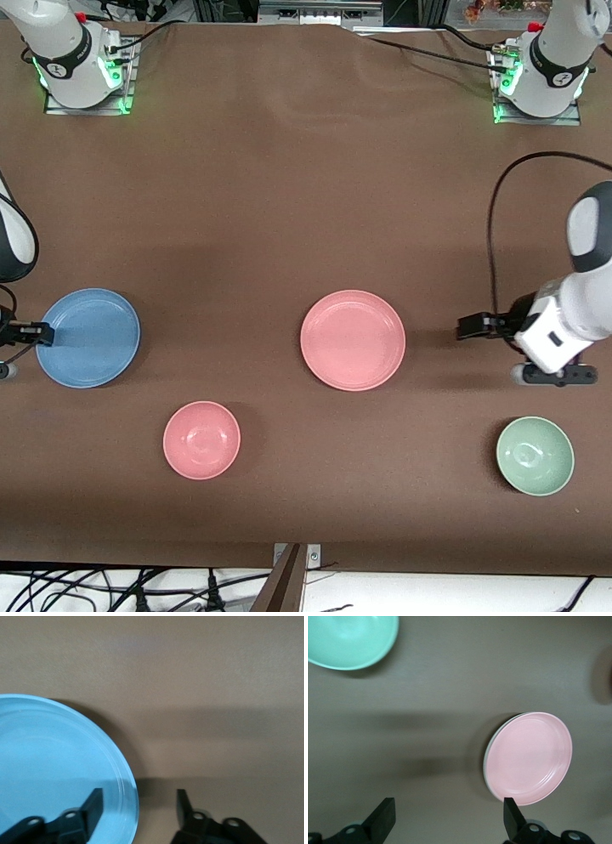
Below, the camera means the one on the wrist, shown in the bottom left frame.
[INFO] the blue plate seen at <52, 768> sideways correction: 86 millimetres left
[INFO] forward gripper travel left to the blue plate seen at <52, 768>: 15 millimetres
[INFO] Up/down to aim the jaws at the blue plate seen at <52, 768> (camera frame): up
